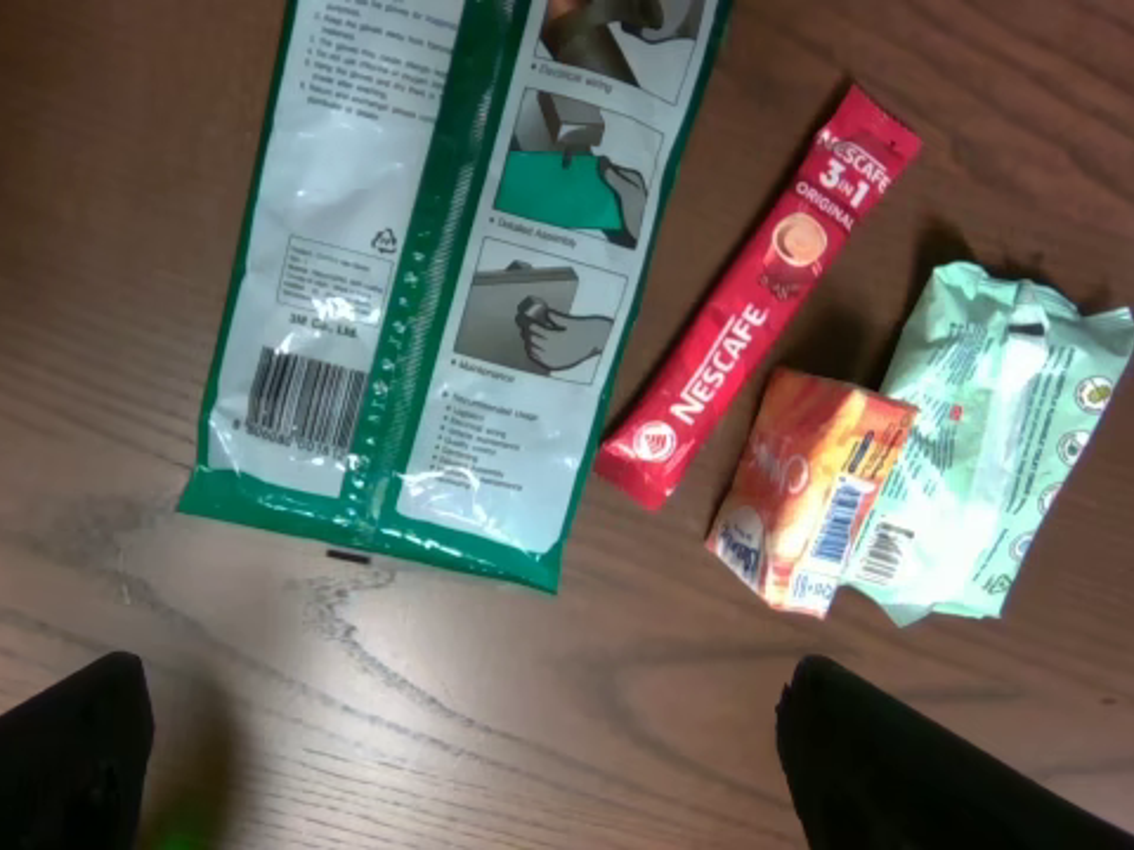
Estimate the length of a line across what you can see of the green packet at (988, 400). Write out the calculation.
Actual size ≈ 12.7 cm
Edges: (885, 608), (1045, 287)
Size in pixels = √((1045 - 885)² + (608 - 287)²) = 359 px
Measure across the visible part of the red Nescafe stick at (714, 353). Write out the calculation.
Actual size ≈ 15.4 cm
Edges: (620, 485), (887, 116)
Size in pixels = √((887 - 620)² + (485 - 116)²) = 455 px
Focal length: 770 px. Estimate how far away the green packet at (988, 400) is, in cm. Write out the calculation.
Depth = focal length × actual size / size in pixels = 770 × 12.7 / 359 = 27.2 cm
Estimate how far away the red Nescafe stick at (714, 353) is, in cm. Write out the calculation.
Depth = focal length × actual size / size in pixels = 770 × 15.4 / 455 = 26.1 cm
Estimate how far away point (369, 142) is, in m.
0.243
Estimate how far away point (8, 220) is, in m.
0.253
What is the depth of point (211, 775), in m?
0.305
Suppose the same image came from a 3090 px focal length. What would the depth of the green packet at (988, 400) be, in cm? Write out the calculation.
Depth = focal length × actual size / size in pixels = 3090 × 12.7 / 359 = 109.3 cm
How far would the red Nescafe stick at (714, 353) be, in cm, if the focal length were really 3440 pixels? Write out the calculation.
Depth = focal length × actual size / size in pixels = 3440 × 15.4 / 455 = 116.4 cm
